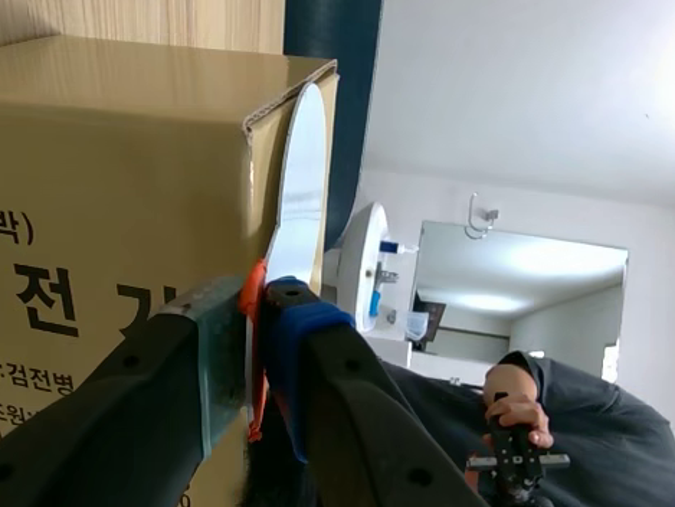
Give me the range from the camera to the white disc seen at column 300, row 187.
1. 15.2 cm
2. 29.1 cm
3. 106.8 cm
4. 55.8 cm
1.
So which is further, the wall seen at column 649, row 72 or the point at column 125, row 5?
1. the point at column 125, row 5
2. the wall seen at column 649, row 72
2.
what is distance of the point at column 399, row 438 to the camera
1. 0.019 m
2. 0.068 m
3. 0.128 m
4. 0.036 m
2.
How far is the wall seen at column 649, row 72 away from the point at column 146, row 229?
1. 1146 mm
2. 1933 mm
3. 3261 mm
2.
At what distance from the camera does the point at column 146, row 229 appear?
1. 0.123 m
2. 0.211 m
1.
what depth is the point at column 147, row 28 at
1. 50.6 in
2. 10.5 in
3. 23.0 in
2.
